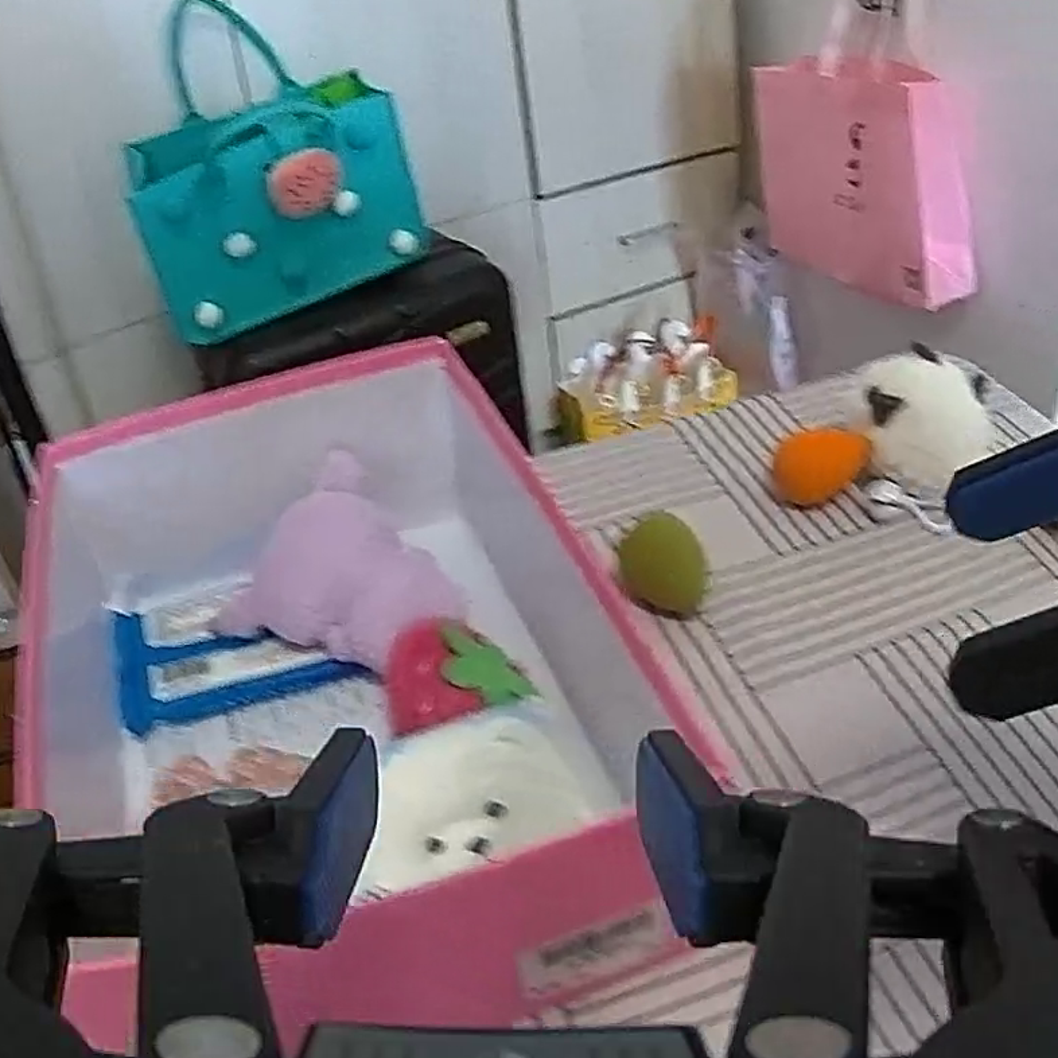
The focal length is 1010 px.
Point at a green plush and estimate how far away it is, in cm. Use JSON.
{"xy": [660, 560], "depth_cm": 44.5}
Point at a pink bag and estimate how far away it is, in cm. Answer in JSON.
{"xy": [862, 147], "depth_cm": 101.2}
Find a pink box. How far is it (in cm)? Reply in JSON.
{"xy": [172, 494], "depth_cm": 46.1}
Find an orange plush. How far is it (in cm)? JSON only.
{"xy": [816, 463], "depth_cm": 48.9}
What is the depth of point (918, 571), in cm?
45.9
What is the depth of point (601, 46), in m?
1.184
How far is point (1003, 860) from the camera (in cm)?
7.8
